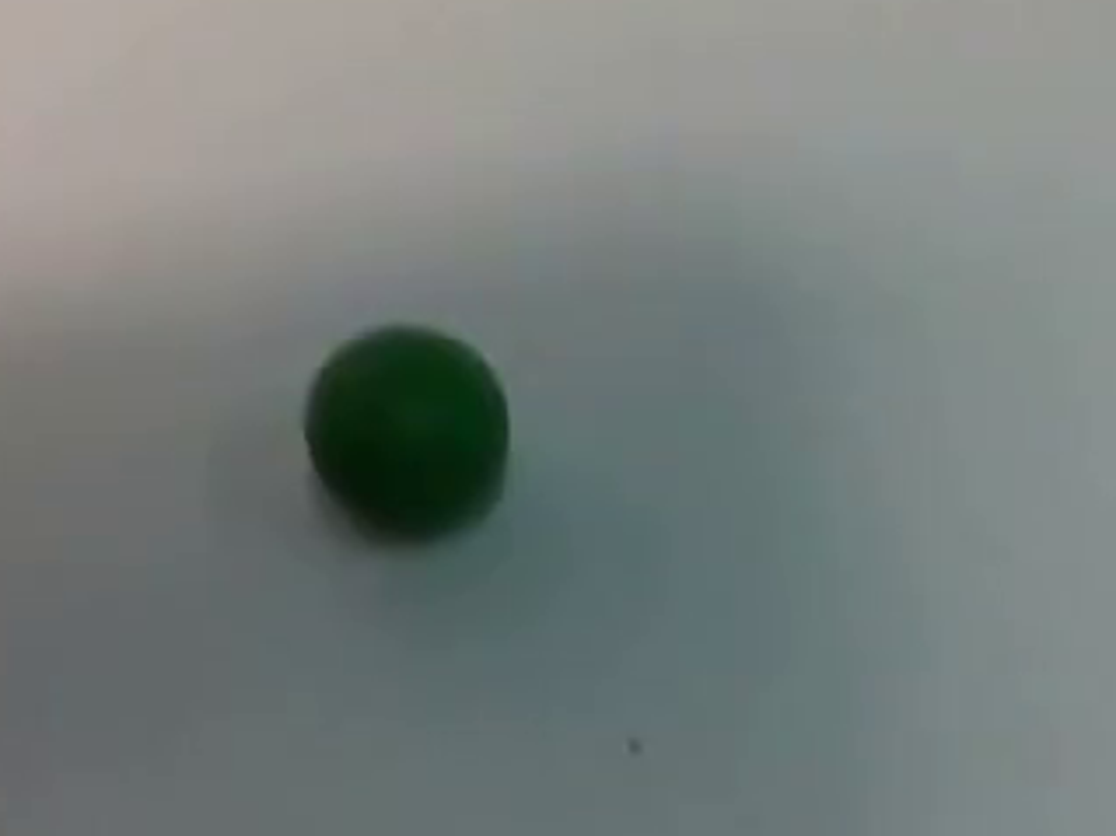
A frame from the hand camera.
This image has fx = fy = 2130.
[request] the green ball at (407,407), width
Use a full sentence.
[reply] Width-wise, the green ball at (407,407) comes in at 4.2 centimeters.
